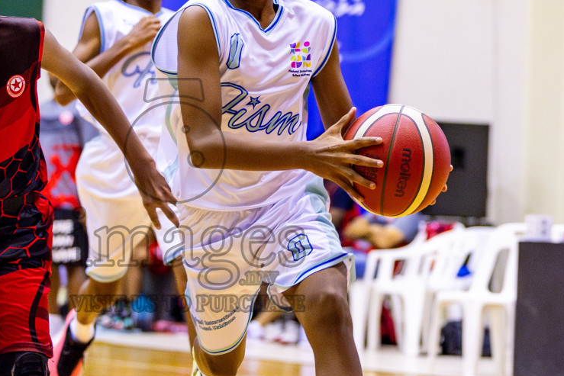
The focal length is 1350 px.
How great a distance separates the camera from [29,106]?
3422mm

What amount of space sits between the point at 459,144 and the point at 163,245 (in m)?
8.43

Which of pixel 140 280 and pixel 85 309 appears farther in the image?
pixel 140 280

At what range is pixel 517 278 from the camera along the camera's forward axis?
365 inches

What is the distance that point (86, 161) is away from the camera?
18.9ft

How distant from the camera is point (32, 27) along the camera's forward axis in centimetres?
343

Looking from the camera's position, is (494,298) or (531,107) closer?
(494,298)

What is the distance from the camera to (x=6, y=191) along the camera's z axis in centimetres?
334

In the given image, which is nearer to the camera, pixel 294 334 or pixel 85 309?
pixel 85 309

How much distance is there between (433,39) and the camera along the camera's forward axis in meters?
13.8

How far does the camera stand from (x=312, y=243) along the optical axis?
3.41m

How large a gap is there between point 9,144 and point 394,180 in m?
0.96

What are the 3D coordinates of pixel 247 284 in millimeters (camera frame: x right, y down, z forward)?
(-90, 252, 3544)

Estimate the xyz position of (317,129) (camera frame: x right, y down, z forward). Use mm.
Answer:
(347, -584, 13513)

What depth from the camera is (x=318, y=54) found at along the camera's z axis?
3.64 m

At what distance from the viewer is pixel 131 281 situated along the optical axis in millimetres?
11598

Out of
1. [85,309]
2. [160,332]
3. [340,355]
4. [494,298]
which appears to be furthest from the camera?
[160,332]

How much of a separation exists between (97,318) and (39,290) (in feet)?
7.30

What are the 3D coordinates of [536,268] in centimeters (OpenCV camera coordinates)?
(170, 54, 919)

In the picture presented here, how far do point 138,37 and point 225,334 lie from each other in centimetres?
167

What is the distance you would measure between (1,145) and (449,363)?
769 cm

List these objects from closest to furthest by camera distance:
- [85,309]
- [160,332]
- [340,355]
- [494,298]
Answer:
[340,355] < [85,309] < [494,298] < [160,332]

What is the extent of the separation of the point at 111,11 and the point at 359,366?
8.65 ft
